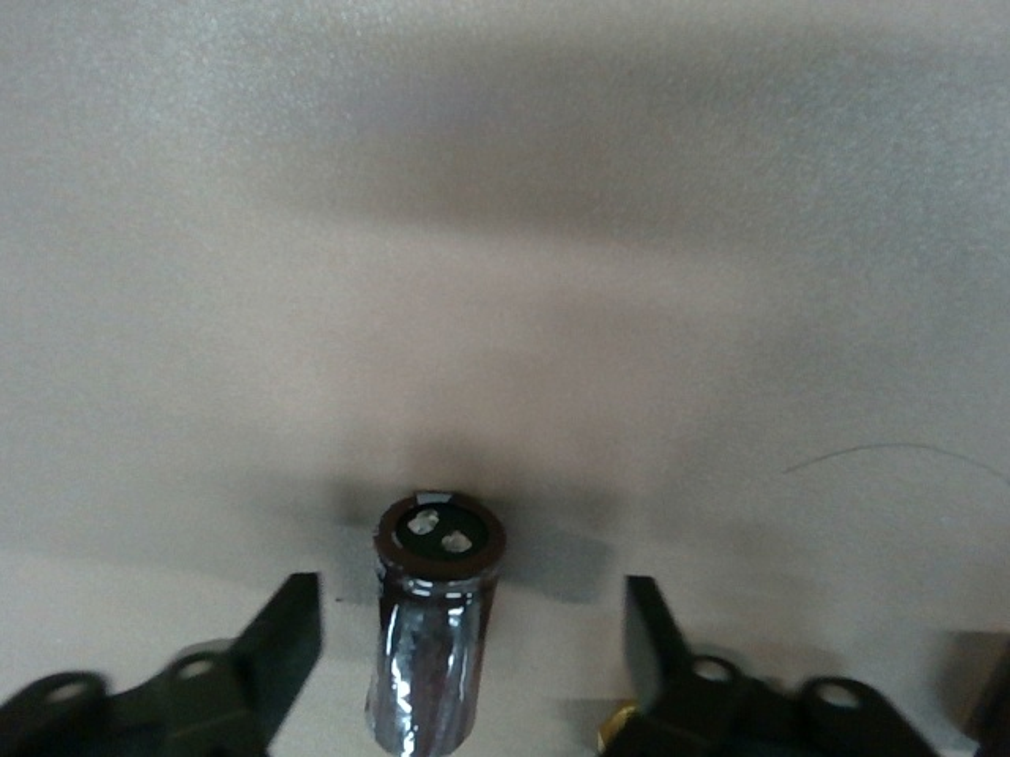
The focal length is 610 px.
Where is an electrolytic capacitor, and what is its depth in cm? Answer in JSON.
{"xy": [439, 543], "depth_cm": 13.5}
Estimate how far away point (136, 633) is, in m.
0.17
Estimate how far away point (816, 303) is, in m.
0.13
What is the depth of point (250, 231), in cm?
12.6
